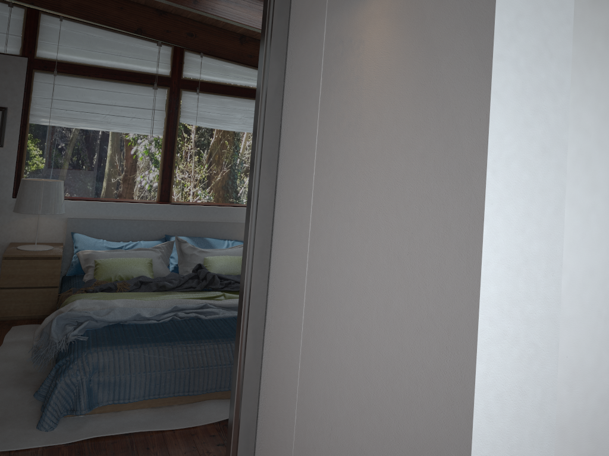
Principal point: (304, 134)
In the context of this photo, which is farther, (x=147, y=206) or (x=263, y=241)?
(x=147, y=206)

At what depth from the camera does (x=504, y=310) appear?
720 millimetres

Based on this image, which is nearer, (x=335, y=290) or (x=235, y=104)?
(x=335, y=290)

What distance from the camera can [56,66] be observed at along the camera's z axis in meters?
4.96

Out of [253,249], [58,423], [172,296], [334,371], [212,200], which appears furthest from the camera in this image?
[212,200]

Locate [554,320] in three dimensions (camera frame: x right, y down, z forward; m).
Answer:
(0.37, 0.27, 0.76)

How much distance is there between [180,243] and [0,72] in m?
2.23

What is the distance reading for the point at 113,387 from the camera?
2.73 m

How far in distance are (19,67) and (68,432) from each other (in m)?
3.34

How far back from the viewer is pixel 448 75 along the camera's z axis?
806 mm

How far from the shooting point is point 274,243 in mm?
1390

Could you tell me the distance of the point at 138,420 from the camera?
2.68 m

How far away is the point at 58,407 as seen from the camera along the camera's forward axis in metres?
2.60

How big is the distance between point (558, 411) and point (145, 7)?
4995 mm

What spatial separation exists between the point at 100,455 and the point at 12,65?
3564mm

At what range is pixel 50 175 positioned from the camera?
16.2 feet

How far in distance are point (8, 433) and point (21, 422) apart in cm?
9

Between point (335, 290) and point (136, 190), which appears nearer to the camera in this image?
point (335, 290)

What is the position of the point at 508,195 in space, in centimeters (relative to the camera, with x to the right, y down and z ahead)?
(29, 9, 73)

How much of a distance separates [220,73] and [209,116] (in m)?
0.49

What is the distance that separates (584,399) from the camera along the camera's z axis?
1560mm

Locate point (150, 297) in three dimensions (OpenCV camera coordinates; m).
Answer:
(-1.10, 1.16, 3.69)

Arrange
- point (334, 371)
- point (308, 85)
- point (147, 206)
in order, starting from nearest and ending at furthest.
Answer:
point (334, 371) < point (308, 85) < point (147, 206)
